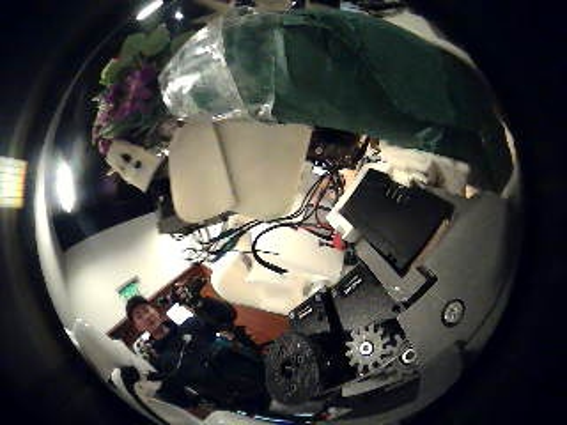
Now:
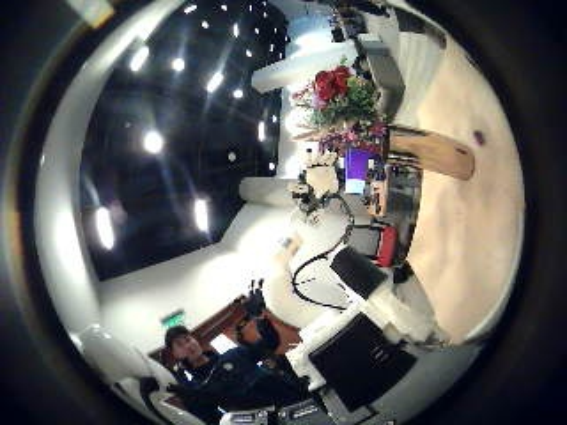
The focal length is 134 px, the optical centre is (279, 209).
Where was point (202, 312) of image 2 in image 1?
[157, 281]
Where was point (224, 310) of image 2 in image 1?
[178, 279]
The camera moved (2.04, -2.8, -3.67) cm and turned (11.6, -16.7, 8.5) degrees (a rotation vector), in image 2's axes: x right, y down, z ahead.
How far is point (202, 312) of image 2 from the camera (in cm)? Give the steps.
Same point in image 1: (157, 281)
Lens distortion: too large to triangulate
Estimated depth ≈ 127.0 cm
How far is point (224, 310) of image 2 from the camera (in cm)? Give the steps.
Same point in image 1: (178, 279)
Lens distortion: too large to triangulate
Estimated depth ≈ 134.0 cm
